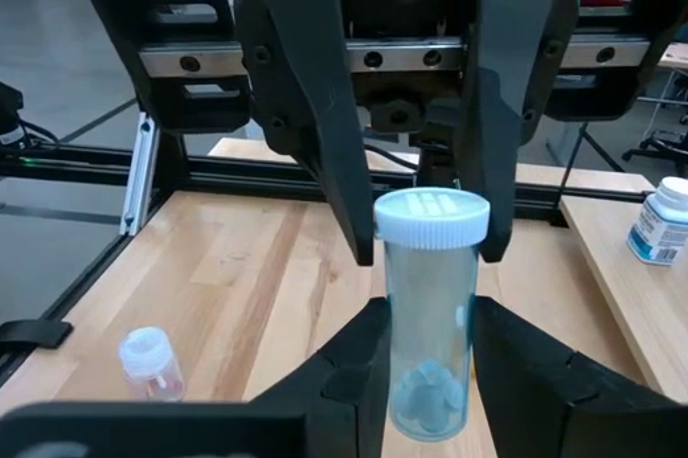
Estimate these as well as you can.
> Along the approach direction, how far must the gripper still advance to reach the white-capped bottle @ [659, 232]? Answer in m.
about 0.312 meters
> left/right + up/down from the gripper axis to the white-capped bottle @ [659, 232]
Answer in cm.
right 26.6 centimeters; down 8.8 centimeters
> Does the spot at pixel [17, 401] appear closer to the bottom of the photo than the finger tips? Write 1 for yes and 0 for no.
1
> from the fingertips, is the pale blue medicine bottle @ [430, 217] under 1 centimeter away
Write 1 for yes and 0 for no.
0
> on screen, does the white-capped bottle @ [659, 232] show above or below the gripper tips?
above
